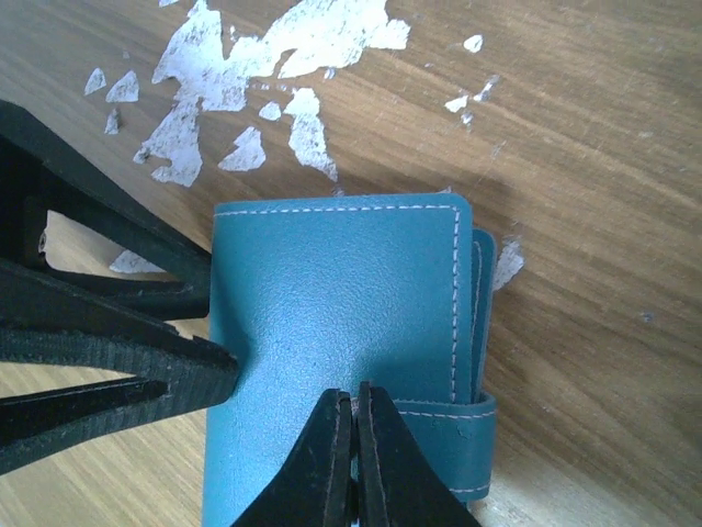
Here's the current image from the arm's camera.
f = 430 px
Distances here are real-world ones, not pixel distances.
Determine the distance from pixel x=174, y=113 to pixel x=231, y=171.
Answer: 3.4 centimeters
Depth to pixel x=87, y=349, please.
Answer: 8.3 centimeters
Tell me the distance between the camera and pixel x=231, y=171.
Answer: 14.2 centimeters
Depth comparison between pixel x=174, y=113 and pixel x=10, y=294: which is farther?
Answer: pixel x=174, y=113
How far off is pixel x=10, y=294 from pixel x=49, y=288?
Answer: 0.7 centimeters
Tell me how far into the scene pixel x=470, y=470 sits, measured from the camera.
Answer: 9.4 centimeters
